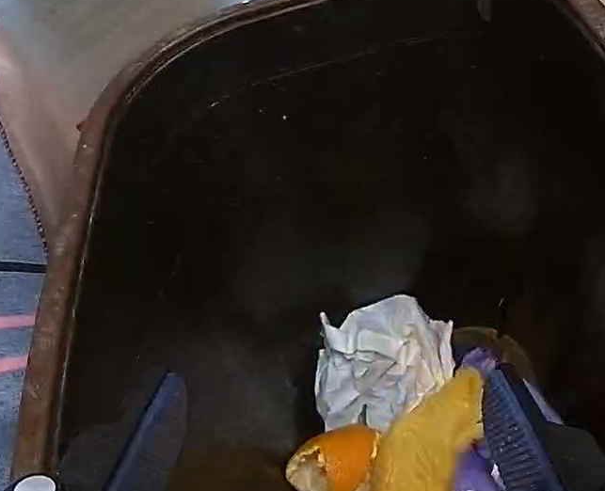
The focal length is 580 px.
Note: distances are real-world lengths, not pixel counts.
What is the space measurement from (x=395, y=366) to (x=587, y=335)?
15.4cm

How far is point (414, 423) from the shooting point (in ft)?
0.951

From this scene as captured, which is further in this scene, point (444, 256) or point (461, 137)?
point (444, 256)

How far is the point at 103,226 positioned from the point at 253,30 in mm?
114

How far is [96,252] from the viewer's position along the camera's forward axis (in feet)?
0.622

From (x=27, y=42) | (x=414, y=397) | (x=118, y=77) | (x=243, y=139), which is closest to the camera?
(x=118, y=77)

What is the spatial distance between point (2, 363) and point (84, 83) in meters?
1.135

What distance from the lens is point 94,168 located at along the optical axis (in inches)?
8.09

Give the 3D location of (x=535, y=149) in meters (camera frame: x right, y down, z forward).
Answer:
(0.107, -0.045, 0.251)

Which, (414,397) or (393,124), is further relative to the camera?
(414,397)

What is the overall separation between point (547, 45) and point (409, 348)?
0.754 feet

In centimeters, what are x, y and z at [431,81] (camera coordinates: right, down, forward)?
(6.1, -7.9, 26.6)

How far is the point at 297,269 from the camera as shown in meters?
0.364

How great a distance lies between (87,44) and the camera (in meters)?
1.266

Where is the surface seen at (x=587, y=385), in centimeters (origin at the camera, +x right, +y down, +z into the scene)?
(14.1, 7.0, 25.9)

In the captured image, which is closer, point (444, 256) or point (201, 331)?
point (201, 331)

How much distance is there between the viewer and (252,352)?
33.4 centimetres

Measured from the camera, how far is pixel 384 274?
0.386 meters

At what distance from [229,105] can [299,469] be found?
0.672 ft

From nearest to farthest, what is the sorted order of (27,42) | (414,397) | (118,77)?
1. (118,77)
2. (414,397)
3. (27,42)

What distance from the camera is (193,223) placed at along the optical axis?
0.281m

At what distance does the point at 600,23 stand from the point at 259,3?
14.7 centimetres

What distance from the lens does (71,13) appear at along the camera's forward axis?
143.0cm
